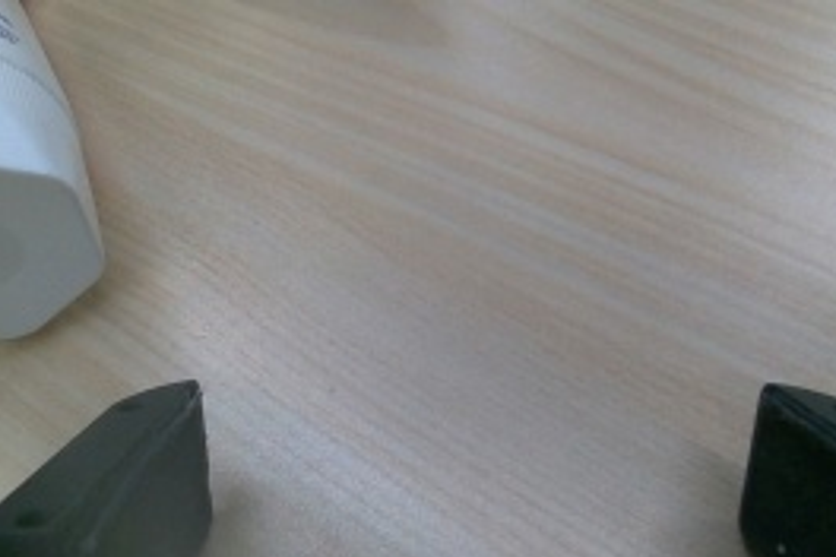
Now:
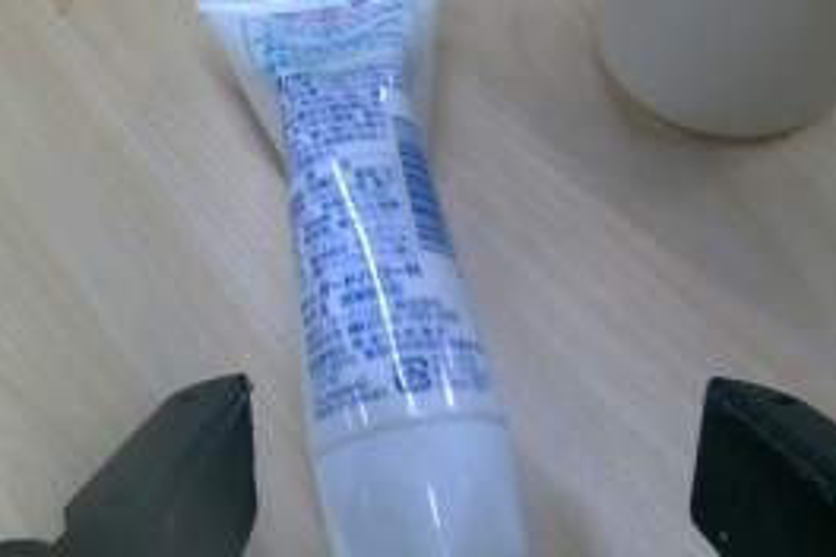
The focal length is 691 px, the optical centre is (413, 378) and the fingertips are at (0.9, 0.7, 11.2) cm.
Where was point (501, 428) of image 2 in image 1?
[28, 76]
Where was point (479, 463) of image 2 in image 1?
out of view
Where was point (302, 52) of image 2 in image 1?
out of view
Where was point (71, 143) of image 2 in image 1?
out of view
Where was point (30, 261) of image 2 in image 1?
out of view
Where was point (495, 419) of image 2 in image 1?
[14, 65]
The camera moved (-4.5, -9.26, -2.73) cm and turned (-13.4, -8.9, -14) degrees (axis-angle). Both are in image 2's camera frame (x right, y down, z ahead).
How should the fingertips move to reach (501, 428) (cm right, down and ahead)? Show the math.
In image 1: (28, 76)
Lens distortion: small
Without the rotation = (28, 76) rotated by (13.4, 8.9, 14) degrees = (220, -196)
Parallax in y = -196 - 428 = -624 px
Pixels from centre = -196 - 378 = -574 px
Depth = (focal length · move down - pixels from centre · move ahead) / parallax = (691 · (-9.26) - (-574) · (-2.73)) / (-624) = (-6398.66 - 1567.02) / (-624) = -7965.68 / (-624) = 12.8 cm
Right of the camera = (x - centre x) · depth / focal length = (501 - 413) · 12.8 / 691 = 1.6 cm
Down from the camera = (y - centre y) · depth / focal length = (428 - 378) · 12.8 / 691 = 0.9 cm
From the fingertips = (right, down, depth) - fingertips = (1.6, 0.9, 12.8) - (0.9, 0.7, 11.2) = (0.7, 0.2, 1.6) cm
Between the fingers? maybe
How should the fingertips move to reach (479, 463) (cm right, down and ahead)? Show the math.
In image 1: out of view, so can't triangulate
Depth by eye ≈ 12.0 cm
Right of the camera = (x - centre x) · depth / focal length = (479 - 413) · 12.0 / 691 = 1.1 cm
Down from the camera = (y - centre y) · depth / focal length = (463 - 378) · 12.0 / 691 = 1.5 cm
From the fingertips = (right, down, depth) - fingertips = (1.1, 1.5, 12.0) - (0.9, 0.7, 11.2) = (0.2, 0.8, 0.8) cm
Between the fingers? maybe
